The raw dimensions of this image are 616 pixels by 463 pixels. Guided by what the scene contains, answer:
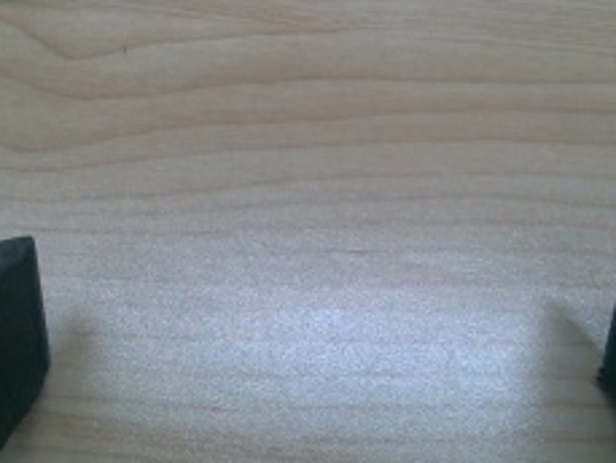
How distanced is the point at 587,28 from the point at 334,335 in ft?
0.31

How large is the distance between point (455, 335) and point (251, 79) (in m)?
0.07

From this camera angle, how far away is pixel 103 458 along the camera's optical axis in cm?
9.1

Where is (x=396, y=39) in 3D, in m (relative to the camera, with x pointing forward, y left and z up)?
(0.132, -0.020, 0.043)

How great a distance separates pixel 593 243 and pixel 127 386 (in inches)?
3.46

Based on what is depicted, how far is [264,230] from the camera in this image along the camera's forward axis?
0.11 meters

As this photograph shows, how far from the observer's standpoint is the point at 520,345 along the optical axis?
0.10 meters

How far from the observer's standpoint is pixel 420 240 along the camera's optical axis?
0.362 feet

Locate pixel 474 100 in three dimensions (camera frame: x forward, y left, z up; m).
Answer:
(0.125, -0.035, 0.028)

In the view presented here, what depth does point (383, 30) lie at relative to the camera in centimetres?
13.3

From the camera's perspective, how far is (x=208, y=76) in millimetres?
125

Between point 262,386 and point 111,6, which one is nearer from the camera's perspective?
point 262,386

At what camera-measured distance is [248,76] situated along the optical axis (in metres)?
0.12

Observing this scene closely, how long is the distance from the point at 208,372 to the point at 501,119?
78mm

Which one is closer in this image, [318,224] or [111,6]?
[318,224]

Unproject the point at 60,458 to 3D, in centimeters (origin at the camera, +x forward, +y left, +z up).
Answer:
(9.0, 3.9, -3.6)

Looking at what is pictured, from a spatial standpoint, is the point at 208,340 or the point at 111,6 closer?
the point at 208,340

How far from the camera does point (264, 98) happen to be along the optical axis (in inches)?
4.84

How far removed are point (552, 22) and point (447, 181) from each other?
5.1cm

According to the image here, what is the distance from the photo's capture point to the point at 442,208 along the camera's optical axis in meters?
0.11

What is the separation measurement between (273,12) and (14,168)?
0.218 feet
